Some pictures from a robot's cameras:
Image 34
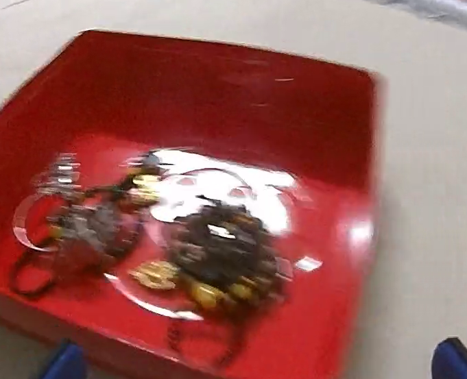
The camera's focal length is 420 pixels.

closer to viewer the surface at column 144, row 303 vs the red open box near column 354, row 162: surface at column 144, row 303
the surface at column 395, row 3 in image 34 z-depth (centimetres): 54.9
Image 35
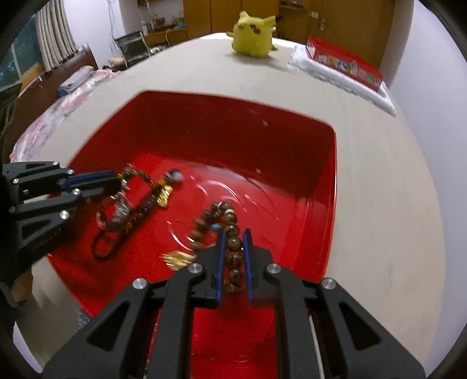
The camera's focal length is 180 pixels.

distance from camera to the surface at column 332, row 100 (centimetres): 31.3
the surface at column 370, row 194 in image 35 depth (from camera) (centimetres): 19.1
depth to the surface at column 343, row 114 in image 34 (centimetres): 30.6
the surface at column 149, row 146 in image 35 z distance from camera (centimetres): 22.9
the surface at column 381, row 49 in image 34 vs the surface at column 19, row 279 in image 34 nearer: surface at column 19, row 279 in image 34
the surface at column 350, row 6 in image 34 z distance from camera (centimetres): 52.3
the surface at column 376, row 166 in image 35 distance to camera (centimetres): 21.8
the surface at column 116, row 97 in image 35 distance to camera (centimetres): 32.9
